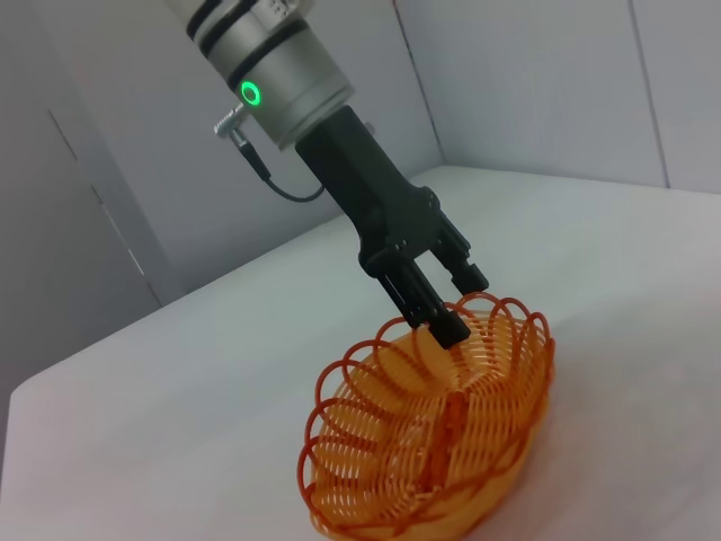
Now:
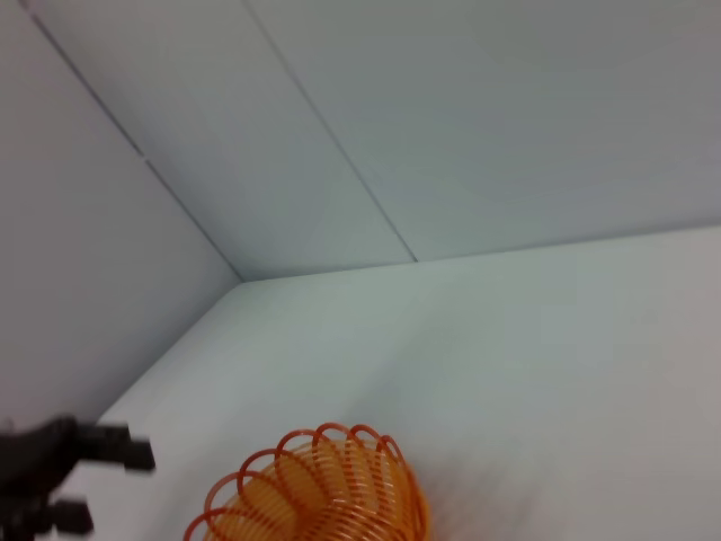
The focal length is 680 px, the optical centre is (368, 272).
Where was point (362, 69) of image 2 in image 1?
out of view
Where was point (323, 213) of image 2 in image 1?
[577, 108]
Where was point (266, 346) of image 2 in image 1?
[466, 228]
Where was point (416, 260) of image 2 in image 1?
[668, 187]
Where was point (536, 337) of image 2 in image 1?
out of view
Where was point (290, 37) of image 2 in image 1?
out of view
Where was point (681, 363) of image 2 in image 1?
out of view
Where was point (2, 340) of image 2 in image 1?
[221, 144]
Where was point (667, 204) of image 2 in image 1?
out of view
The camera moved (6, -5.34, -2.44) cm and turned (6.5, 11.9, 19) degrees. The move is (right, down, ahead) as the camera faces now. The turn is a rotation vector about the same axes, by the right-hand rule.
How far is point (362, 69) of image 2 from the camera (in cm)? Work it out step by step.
In image 1: out of view, so can't triangulate
Estimated depth ≈ 54.3 cm
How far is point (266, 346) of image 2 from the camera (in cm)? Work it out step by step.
In image 1: (466, 228)
Lens distortion: small
With the camera's turn undone = (466, 228) rotated by (-6.5, -11.9, -19) degrees = (320, 298)
Disparity in x = 320 - 266 = 54 px
Pixels from centre = 320 - 368 = -48 px
Depth = (focal length · move right - pixels from centre · move ahead) / disparity = (680 · 6 - (-48) · (-2.44)) / 54 = (4080 - 117.12) / 54 = 3962.88 / 54 = 73.4 cm
